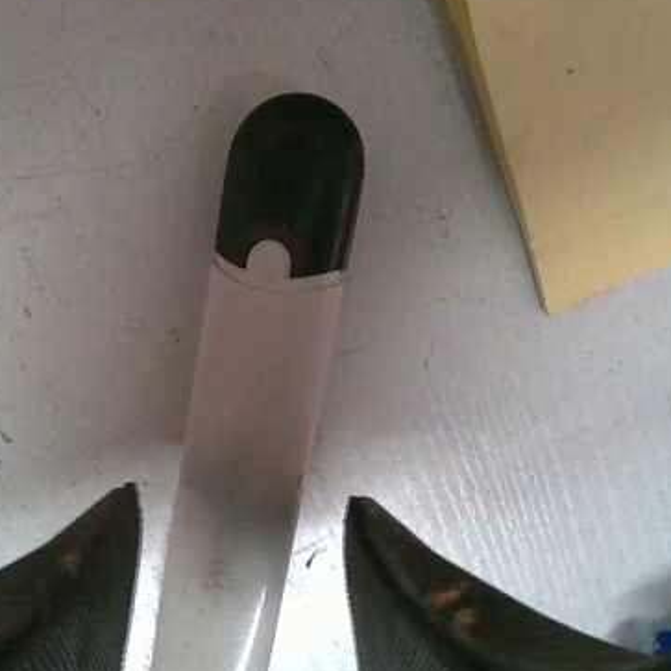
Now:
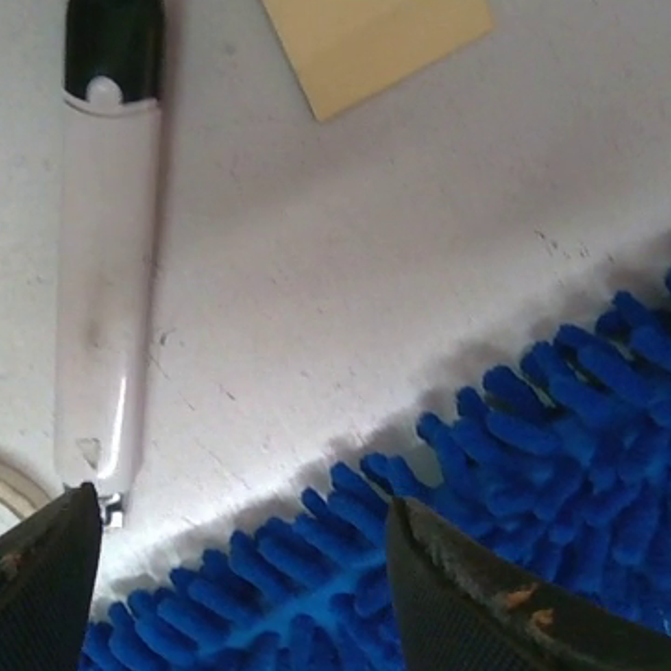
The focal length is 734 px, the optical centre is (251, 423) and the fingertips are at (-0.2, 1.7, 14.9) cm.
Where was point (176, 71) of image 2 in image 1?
[366, 235]
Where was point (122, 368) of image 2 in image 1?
[251, 616]
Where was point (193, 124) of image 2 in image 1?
[379, 301]
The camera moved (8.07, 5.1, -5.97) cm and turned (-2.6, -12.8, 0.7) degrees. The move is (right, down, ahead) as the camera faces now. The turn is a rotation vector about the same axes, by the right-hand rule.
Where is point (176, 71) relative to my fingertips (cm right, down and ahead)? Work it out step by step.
Same point in image 1: (366, 235)
Lens distortion: small
Corrected for the turn = (366, 235) rotated by (2.6, 12.8, -0.7) degrees = (543, 183)
Parallax in x = 543 - 176 = 367 px
Pixels from centre = 543 - 251 = 292 px
Depth = (focal length * move right - pixels from centre * move ahead) / parallax = (734 * 8.07 - 292 * (-5.97)) / 367 = (5923.38 - (-1743.24)) / 367 = 7666.62 / 367 = 20.9 cm
Right of the camera = (x - centre x) * depth / focal length = (176 - 251) * 20.9 / 734 = -2.1 cm
Down from the camera = (y - centre y) * depth / focal length = (71 - 423) * 20.9 / 734 = -10.0 cm
From the fingertips = (right, down, depth) - fingertips = (-2.1, -10.0, 20.9) - (-0.2, 1.7, 14.9) = (-1.9, -11.7, 6.0) cm
Is that point where the fingertips would close? no
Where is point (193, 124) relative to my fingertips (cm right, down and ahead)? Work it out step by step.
Same point in image 1: (379, 301)
Lens distortion: small
Corrected for the turn = (379, 301) rotated by (2.6, 12.8, -0.7) degrees = (558, 254)
Parallax in x = 558 - 193 = 365 px
Pixels from centre = 558 - 251 = 307 px
Depth = (focal length * move right - pixels from centre * move ahead) / parallax = (734 * 8.07 - 307 * (-5.97)) / 365 = (5923.38 - (-1832.79)) / 365 = 7756.17 / 365 = 21.2 cm
Right of the camera = (x - centre x) * depth / focal length = (193 - 251) * 21.2 / 734 = -1.7 cm
Down from the camera = (y - centre y) * depth / focal length = (124 - 423) * 21.2 / 734 = -8.6 cm
From the fingertips = (right, down, depth) - fingertips = (-1.7, -8.6, 21.2) - (-0.2, 1.7, 14.9) = (-1.5, -10.3, 6.3) cm
Is that point where the fingertips would close? no
